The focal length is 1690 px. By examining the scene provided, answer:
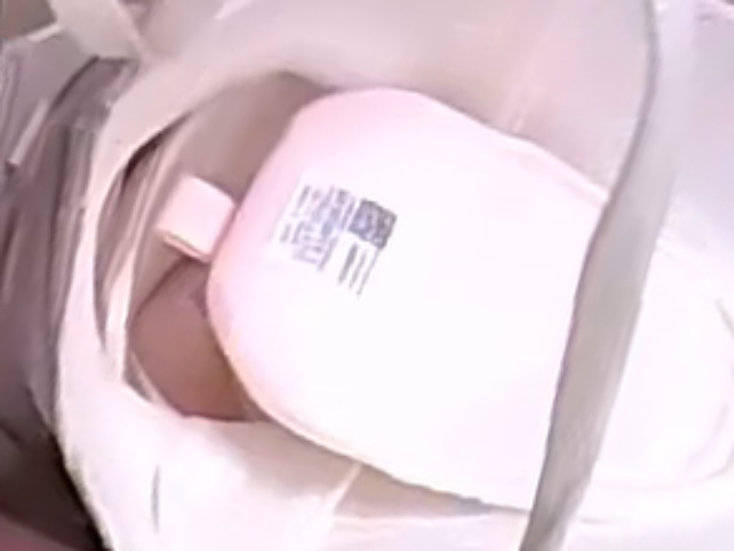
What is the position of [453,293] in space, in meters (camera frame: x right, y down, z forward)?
(0.018, 0.004, 0.380)

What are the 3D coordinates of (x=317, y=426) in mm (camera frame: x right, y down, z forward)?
(-11, 32, 362)

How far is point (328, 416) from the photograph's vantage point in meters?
0.362

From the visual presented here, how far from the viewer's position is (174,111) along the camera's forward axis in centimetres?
37.4

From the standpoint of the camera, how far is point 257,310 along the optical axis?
0.368 meters

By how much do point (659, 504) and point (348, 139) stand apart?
105 mm

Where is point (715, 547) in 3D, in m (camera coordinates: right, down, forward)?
(0.071, 0.056, 0.358)

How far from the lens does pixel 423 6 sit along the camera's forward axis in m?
0.367

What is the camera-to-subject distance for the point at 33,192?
14.14 inches

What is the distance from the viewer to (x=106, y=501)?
0.320m

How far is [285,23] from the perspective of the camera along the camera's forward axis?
14.27 inches

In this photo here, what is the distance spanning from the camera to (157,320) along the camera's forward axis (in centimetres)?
46.2

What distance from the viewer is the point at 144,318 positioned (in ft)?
1.506
